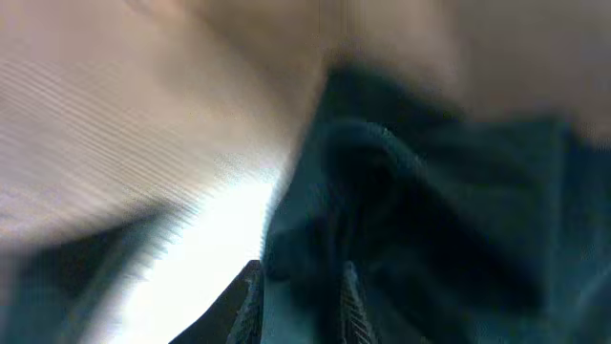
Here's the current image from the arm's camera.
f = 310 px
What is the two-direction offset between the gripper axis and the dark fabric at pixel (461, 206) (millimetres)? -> 103 millimetres right / 34 millimetres down
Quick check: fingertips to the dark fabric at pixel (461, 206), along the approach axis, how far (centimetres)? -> 10.3 centimetres
